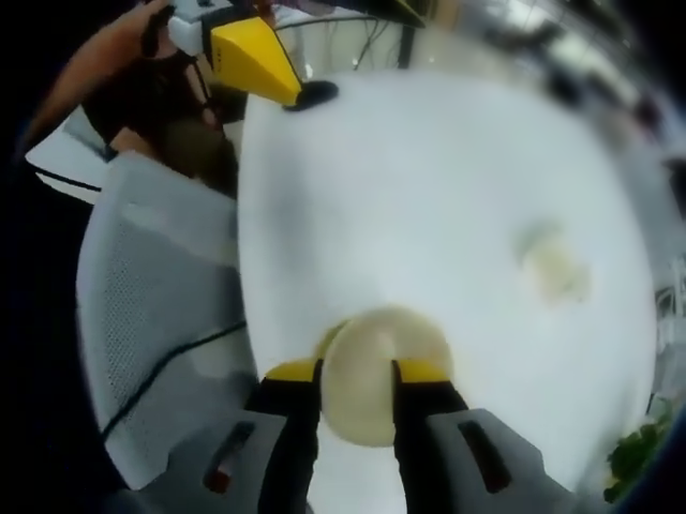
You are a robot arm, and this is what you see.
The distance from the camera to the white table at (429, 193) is eleven inches.
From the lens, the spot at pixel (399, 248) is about ten inches away.
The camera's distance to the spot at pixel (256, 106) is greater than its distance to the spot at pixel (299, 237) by three inches.
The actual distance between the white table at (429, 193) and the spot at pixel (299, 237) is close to seven inches.
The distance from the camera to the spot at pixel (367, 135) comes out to twelve inches.
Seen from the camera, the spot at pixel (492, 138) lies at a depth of twelve inches.
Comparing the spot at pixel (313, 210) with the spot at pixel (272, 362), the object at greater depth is the spot at pixel (313, 210).
